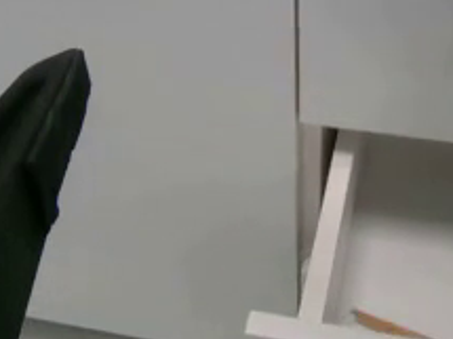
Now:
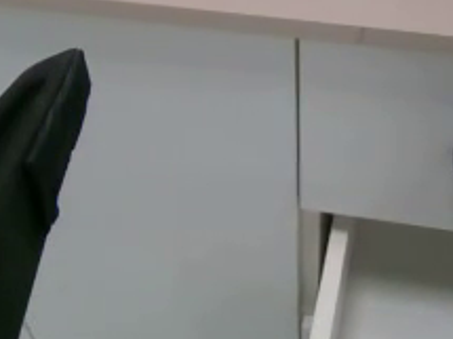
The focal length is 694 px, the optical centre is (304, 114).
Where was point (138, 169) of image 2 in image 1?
[115, 77]
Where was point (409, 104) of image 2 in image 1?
out of view
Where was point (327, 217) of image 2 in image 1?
[330, 134]
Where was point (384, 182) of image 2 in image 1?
[395, 82]
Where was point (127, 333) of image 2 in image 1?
[110, 285]
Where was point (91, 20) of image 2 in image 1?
out of view
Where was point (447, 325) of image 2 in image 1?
out of view
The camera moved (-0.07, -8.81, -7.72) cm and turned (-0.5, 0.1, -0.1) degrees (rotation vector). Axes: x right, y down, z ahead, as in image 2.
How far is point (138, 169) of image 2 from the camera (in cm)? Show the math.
In image 1: (115, 77)
Lens distortion: small
Corrected for the turn = (115, 77) rotated by (0.5, -0.1, 0.1) degrees = (114, 71)
Parallax in y = 71 - 169 = -98 px
Pixels from centre = 71 - 114 = -43 px
Depth = (focal length * move down - pixels from centre * move ahead) / parallax = (694 * (-8.81) - (-43) * (-7.72)) / (-98) = (-6114.14 - 331.96) / (-98) = -6446.1 / (-98) = 65.8 cm
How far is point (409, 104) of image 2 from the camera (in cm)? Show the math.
In image 1: out of view, so can't triangulate
Depth: about 54.2 cm
